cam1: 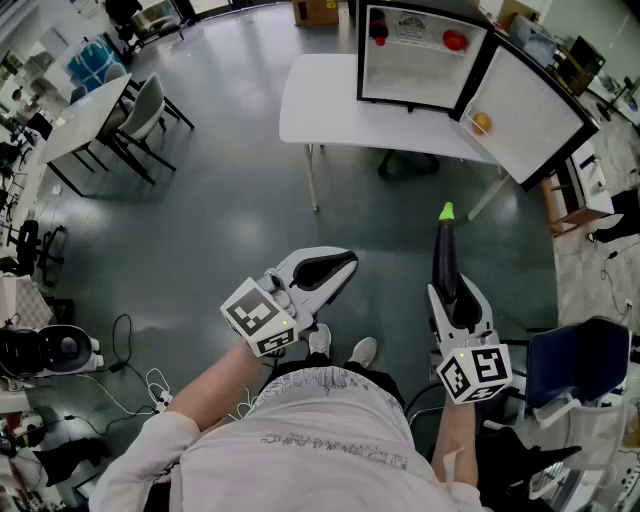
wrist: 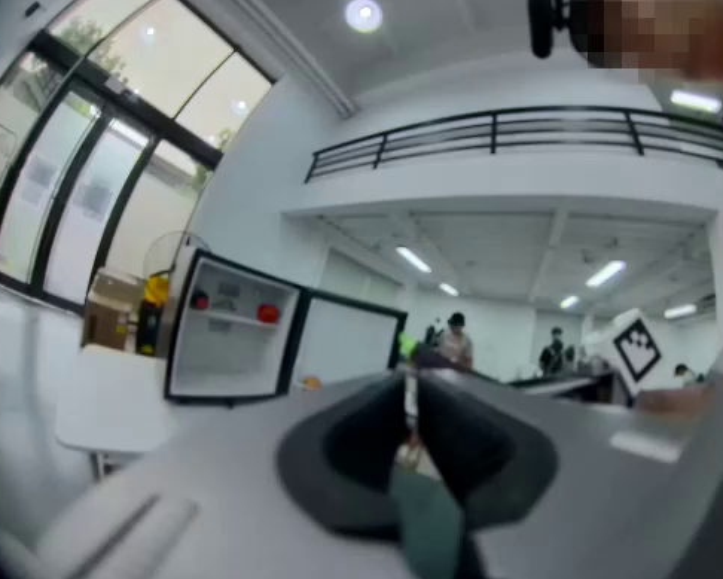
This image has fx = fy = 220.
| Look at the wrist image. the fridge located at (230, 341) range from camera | 0.9 metres |
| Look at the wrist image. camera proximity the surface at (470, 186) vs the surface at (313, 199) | The surface at (470, 186) |
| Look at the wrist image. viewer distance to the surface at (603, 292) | 3.0 metres |
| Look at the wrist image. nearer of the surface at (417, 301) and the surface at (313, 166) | The surface at (313, 166) |
